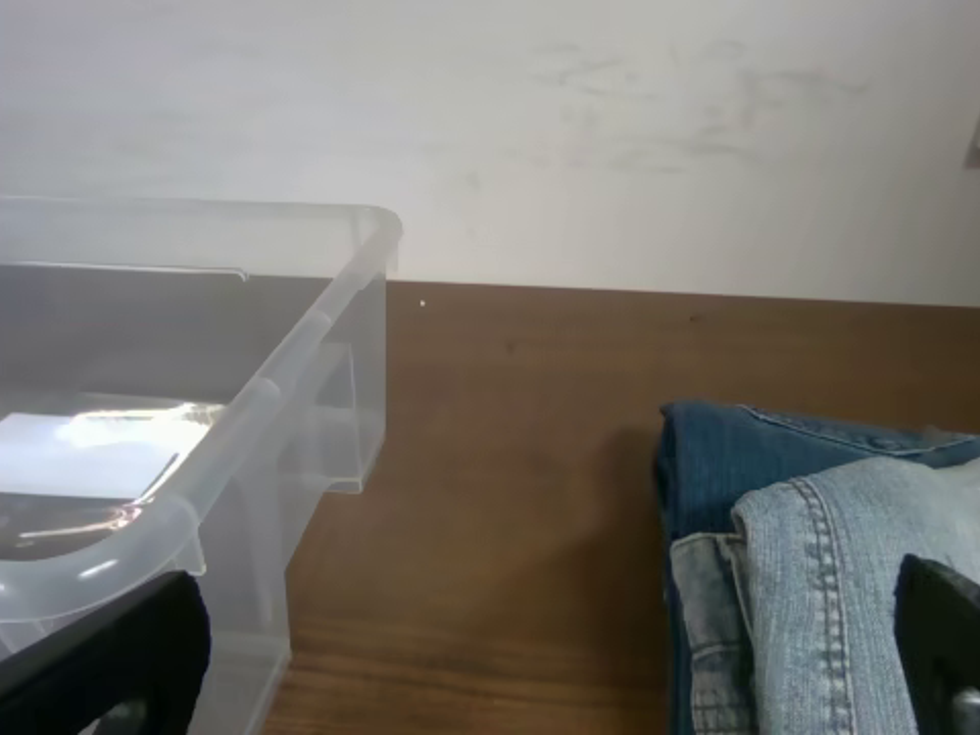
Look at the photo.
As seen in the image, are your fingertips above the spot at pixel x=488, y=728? Yes
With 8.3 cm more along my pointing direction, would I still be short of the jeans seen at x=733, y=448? Yes
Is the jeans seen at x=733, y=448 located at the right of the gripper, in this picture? Yes
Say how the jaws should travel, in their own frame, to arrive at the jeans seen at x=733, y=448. 10.0 cm to the right, 9.5 cm down and 19.9 cm forward
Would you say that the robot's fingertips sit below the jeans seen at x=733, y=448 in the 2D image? Yes
